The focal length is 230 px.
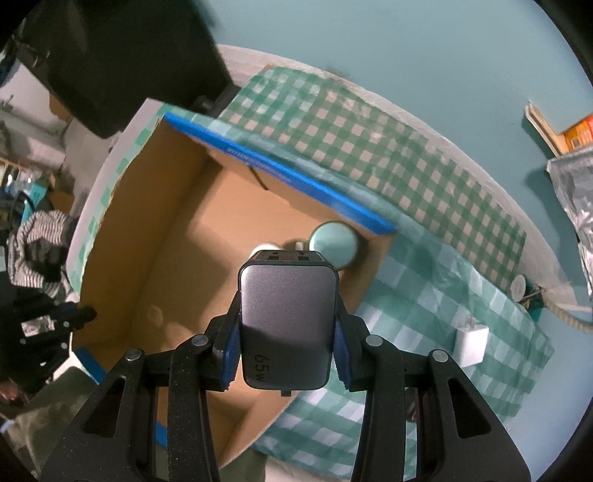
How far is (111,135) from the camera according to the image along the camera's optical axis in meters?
0.699

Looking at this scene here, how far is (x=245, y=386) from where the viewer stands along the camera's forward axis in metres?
0.250

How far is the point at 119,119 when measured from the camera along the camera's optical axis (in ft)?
1.789

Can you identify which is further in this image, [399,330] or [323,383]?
[399,330]

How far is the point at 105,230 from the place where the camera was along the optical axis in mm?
176

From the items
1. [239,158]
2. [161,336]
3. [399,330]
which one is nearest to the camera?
[239,158]

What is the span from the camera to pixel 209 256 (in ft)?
0.883

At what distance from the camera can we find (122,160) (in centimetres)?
30.4

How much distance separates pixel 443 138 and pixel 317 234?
63.3cm

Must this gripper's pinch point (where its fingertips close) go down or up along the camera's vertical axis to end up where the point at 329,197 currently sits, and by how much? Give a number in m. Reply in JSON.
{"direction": "up", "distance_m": 0.065}

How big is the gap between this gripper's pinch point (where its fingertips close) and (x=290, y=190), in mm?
100

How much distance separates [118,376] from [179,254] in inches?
9.44

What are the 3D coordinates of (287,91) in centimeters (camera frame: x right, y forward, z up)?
(0.0, 64.4, 49.0)

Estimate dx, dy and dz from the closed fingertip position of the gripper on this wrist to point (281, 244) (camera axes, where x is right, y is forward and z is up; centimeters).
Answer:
(-0.8, 13.2, 3.1)

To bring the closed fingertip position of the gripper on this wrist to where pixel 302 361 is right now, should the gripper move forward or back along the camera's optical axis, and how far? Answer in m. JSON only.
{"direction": "back", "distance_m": 0.036}

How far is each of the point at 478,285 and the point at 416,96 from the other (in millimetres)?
523

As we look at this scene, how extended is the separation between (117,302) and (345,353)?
0.294 meters

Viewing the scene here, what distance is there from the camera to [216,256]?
268 millimetres

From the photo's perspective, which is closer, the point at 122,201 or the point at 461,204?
the point at 122,201

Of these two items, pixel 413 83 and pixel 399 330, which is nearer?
pixel 399 330

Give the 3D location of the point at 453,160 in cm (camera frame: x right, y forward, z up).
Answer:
(52.5, 54.7, 24.8)

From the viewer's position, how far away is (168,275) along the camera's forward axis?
0.897ft

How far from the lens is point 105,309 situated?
0.211 meters

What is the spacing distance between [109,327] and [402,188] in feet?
2.329

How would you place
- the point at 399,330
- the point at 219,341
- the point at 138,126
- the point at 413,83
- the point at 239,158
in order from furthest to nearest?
the point at 413,83 > the point at 138,126 > the point at 399,330 > the point at 239,158 > the point at 219,341

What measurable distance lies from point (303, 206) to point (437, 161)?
1.933 ft

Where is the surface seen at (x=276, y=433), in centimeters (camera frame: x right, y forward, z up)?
(-1.5, 23.8, -27.5)
